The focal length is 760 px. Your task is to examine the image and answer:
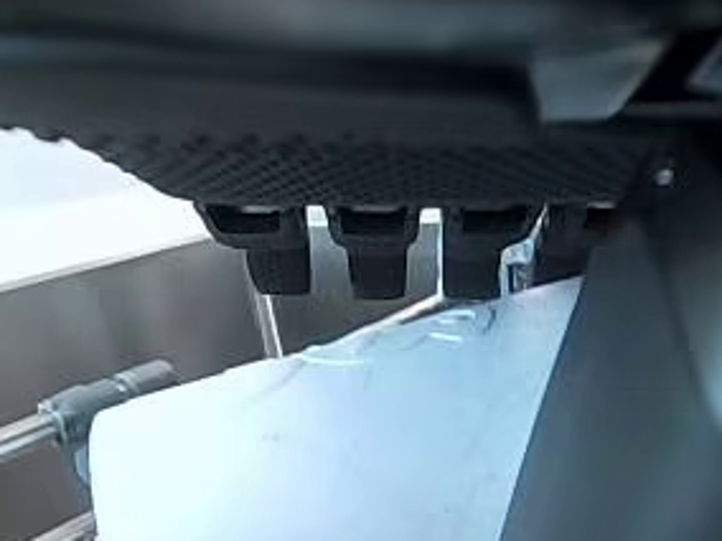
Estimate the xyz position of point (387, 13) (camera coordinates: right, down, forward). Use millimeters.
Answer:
(2, -15, 49)

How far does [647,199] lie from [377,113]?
20 mm

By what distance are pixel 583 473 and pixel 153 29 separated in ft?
0.136

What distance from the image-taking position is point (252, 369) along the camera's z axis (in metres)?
0.091

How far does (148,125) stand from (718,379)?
0.143ft

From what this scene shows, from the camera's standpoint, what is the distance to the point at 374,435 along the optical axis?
3.14 inches

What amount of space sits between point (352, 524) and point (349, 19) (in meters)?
0.048

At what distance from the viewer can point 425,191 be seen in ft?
0.237

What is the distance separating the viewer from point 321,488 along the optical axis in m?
0.077

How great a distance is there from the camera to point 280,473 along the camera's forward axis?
78mm

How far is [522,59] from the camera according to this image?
51mm

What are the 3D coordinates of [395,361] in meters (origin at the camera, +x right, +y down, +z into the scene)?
(0.004, 0.010, 0.086)

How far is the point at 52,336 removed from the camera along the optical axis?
357 mm

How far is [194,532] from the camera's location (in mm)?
75

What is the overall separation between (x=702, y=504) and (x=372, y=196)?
1.70 inches

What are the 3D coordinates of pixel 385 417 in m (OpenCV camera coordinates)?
(0.003, 0.016, 0.081)

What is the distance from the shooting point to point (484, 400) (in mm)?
81

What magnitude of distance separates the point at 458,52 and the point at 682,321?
0.022 metres
